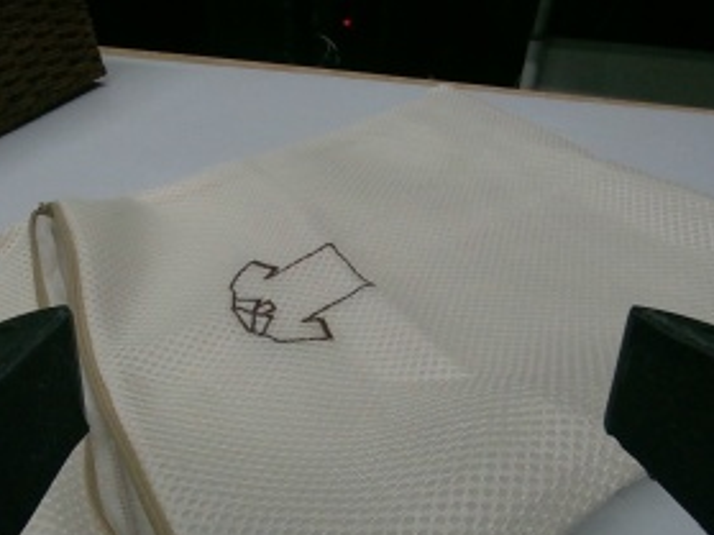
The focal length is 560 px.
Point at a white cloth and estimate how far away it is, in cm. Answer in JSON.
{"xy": [351, 300], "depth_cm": 24.6}
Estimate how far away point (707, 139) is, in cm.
35.6
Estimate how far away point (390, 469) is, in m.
0.171
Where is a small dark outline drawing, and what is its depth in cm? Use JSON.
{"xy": [254, 308], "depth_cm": 24.5}
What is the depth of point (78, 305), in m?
0.243
